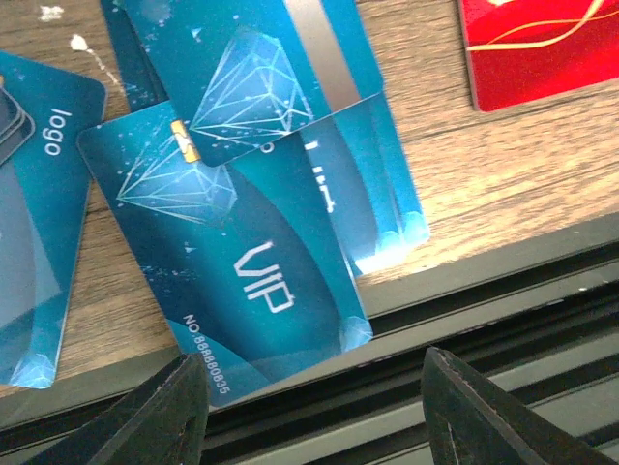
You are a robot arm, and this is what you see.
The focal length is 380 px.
If the aim is to nudge the red card at pixel (532, 48) so it ends up further from the blue card at pixel (44, 178), should the gripper contact the red card at pixel (532, 48) on its right or left side from the camera's perspective?
Answer: left
Was the camera aimed too far right to have the blue card at pixel (44, 178) centred?
Answer: yes
Hit the red card at pixel (532, 48) sideways toward the nearest side edge of the frame. Which way is that, left or right?
Answer: right
